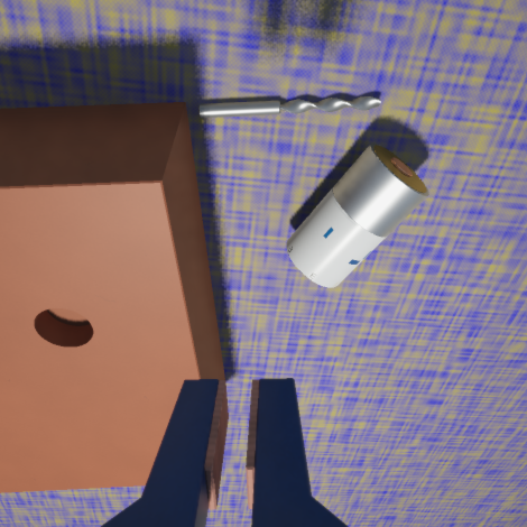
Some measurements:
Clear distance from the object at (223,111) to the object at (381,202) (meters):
0.014
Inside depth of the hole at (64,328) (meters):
0.012
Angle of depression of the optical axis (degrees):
51
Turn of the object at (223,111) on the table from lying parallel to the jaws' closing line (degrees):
1
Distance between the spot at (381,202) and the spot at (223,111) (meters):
0.075
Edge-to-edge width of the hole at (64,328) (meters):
0.022
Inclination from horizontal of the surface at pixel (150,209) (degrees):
0
